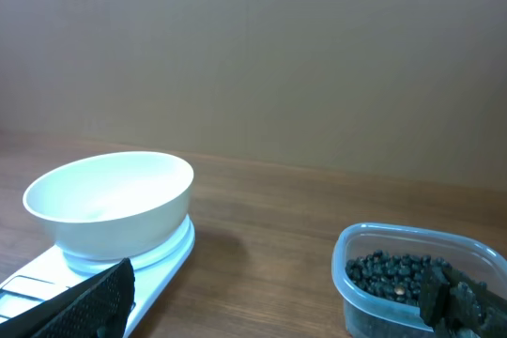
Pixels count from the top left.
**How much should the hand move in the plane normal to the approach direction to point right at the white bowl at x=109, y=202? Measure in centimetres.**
left by 23 cm; down by 13 cm

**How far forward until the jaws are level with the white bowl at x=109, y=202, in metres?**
0.27 m

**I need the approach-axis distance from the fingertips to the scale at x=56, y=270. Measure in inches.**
7 in

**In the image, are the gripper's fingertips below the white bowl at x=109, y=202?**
yes

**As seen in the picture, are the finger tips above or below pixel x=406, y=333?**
above

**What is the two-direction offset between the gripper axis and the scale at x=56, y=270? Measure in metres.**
left by 0.24 m; down by 0.16 m

